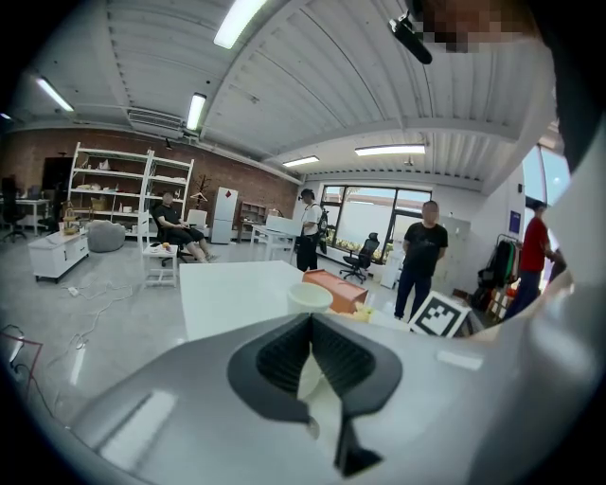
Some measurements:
The picture puts the point at x=244, y=258 at a depth of 2.99 m.
The camera sees the point at x=207, y=138 at a depth of 2.79 m.
The distance from the camera to the point at x=241, y=256 is 3.05 m.
